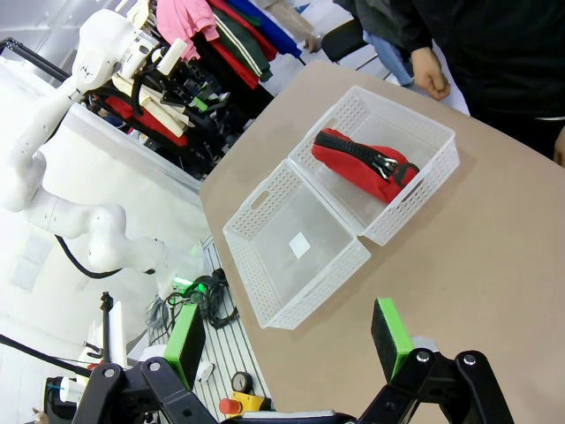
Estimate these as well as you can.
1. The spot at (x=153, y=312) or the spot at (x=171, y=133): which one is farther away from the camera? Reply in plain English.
The spot at (x=171, y=133), by depth.
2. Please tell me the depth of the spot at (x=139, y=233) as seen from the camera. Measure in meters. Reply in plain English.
Somewhere near 2.00 metres.
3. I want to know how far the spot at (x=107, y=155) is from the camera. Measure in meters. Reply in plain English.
About 1.70 metres from the camera.
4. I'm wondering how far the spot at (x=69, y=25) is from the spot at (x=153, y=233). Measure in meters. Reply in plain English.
Roughly 3.28 metres.
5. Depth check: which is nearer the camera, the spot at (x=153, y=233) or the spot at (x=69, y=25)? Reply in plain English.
It looks like the spot at (x=153, y=233) is nearer.
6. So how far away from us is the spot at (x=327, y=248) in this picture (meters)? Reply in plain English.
About 0.58 metres from the camera.
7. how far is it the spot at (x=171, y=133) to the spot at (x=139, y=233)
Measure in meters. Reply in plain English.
About 0.70 metres apart.
